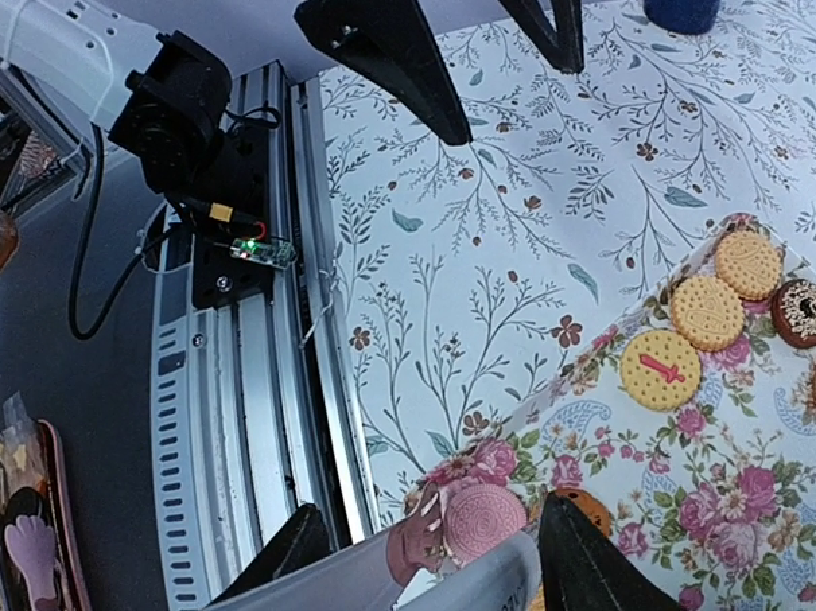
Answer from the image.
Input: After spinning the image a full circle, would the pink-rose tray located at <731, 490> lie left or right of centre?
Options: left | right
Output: right
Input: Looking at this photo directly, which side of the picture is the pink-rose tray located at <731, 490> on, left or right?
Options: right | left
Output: right
